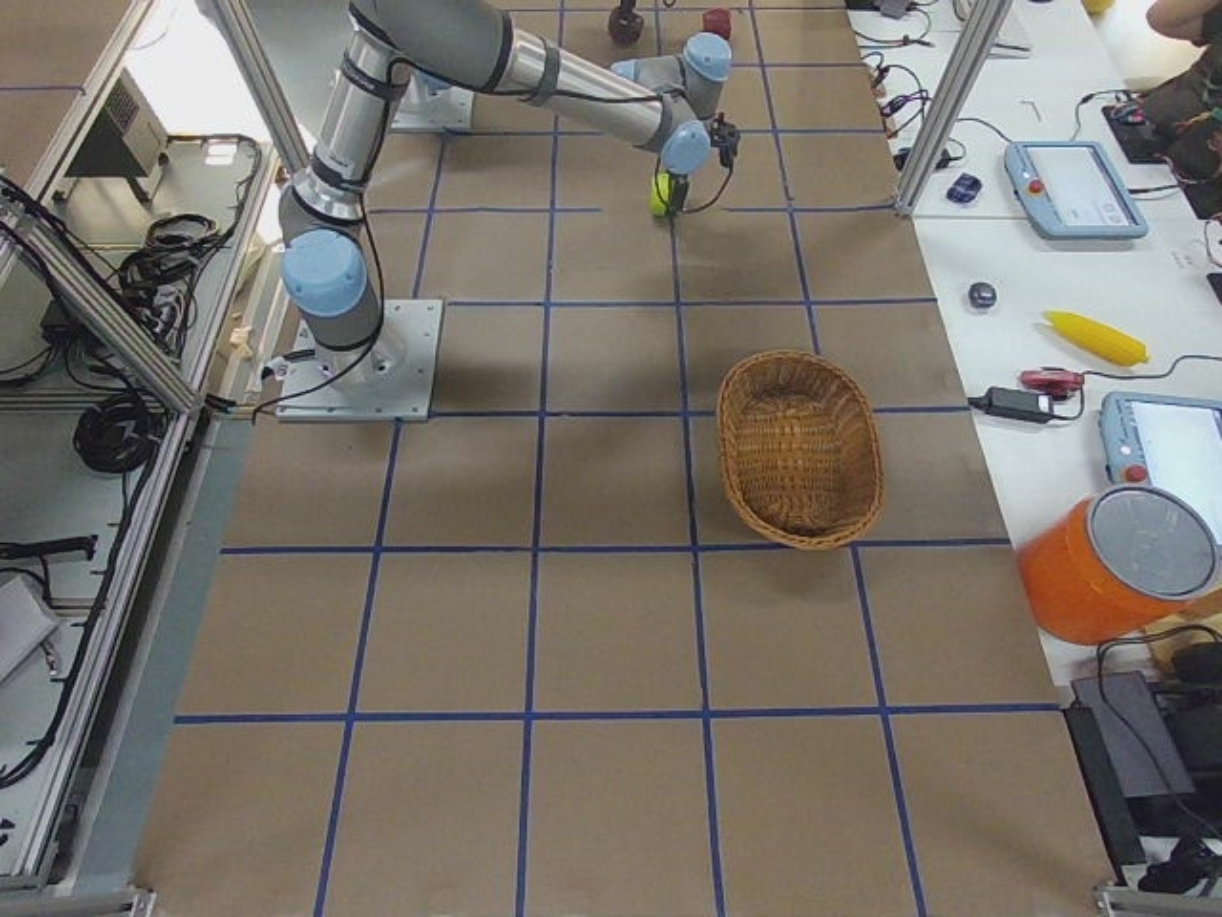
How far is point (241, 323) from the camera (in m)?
2.31
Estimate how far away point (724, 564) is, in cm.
105.1
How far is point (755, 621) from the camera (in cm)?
100.4
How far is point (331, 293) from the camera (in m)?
1.02
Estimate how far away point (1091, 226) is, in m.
1.45
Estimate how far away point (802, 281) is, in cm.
131.9
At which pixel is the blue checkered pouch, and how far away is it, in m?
(965, 188), 1.525 m
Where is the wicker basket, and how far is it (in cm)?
(800, 438), 113.3 cm
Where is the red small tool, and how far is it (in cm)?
(1053, 381), 127.2 cm
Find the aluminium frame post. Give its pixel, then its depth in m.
(980, 39), 1.099 m
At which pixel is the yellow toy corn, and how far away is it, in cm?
(1112, 346), 129.7 cm
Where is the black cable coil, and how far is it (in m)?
(119, 434), 1.950 m
